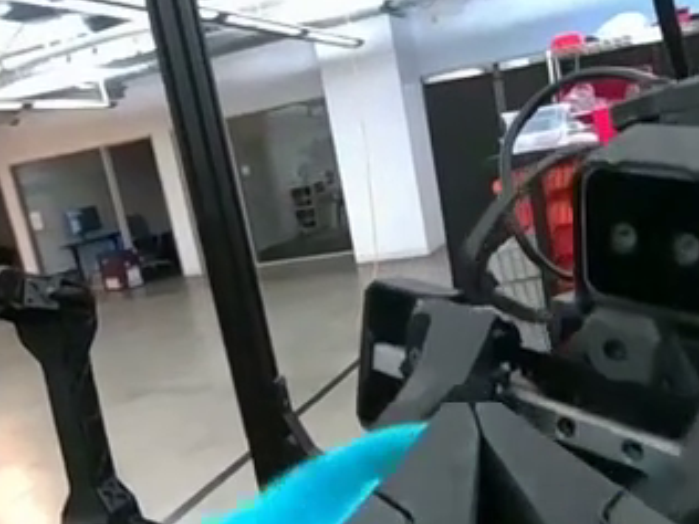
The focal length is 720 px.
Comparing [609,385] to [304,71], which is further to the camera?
[304,71]

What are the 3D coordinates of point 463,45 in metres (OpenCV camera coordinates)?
(0.870, -1.629, 5.444)

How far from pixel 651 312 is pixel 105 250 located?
590.0 cm

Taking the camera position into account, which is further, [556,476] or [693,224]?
[693,224]

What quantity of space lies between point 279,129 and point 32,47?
179.1cm

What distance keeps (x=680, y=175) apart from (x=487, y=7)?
220.39 inches

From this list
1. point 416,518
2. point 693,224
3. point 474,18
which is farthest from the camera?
point 474,18

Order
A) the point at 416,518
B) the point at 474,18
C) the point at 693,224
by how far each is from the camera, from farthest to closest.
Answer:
the point at 474,18 → the point at 693,224 → the point at 416,518

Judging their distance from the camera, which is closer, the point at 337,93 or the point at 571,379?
the point at 571,379

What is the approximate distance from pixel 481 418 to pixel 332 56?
18.898 feet

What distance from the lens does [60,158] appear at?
5.669 metres

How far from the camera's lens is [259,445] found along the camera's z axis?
2.305 feet

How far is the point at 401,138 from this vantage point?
5.652 metres

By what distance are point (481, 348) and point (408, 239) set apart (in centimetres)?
556.9

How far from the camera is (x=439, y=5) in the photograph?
5.441 metres

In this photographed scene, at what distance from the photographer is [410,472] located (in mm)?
78

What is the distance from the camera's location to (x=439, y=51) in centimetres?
548.7

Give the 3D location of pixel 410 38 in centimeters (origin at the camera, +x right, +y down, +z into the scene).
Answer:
(47.4, -168.9, 551.2)

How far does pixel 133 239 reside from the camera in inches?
227.32

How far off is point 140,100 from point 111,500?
522.8 centimetres

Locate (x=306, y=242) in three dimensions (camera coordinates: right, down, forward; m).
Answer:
(-0.337, -0.154, 5.852)

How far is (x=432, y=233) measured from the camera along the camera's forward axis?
5724 millimetres

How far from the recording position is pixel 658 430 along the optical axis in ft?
0.603
